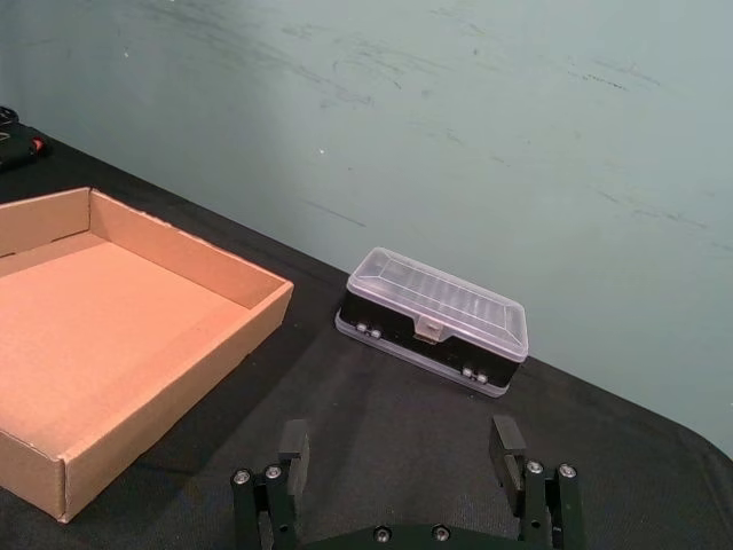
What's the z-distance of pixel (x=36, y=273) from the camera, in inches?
12.7
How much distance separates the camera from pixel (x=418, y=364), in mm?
379
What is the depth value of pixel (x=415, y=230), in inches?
28.3
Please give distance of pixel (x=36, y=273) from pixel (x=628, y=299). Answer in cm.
69.5
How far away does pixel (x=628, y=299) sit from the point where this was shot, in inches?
25.4
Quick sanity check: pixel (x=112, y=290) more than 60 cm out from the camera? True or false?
false
